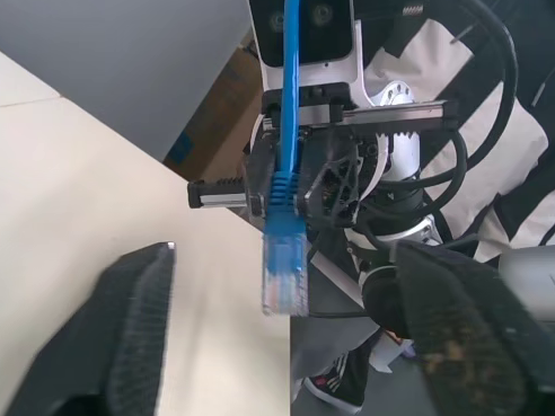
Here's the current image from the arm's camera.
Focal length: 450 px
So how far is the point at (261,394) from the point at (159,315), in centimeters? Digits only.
30.3

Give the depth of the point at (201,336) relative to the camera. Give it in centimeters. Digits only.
36.8

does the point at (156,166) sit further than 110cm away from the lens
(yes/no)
no

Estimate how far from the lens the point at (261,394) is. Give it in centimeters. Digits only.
36.1

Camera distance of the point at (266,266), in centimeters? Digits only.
11.3

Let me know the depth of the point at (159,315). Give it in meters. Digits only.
0.087

